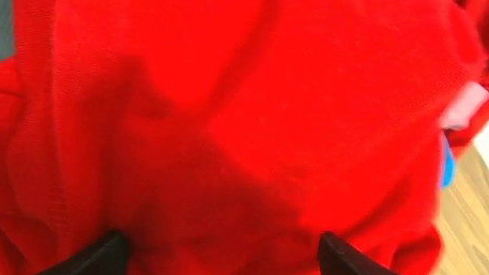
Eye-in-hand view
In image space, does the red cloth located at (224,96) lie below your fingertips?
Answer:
no
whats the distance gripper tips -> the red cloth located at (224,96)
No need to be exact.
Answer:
around 5 centimeters
